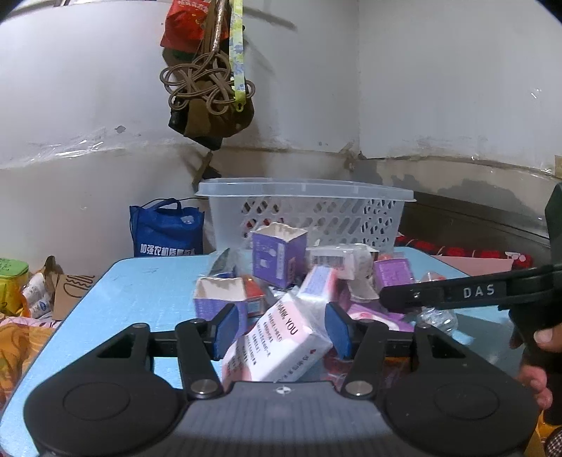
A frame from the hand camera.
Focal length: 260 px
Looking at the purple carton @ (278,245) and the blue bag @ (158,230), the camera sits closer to the purple carton.
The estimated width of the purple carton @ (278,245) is 2 in.
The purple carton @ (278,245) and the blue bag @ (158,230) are 27 in apart.
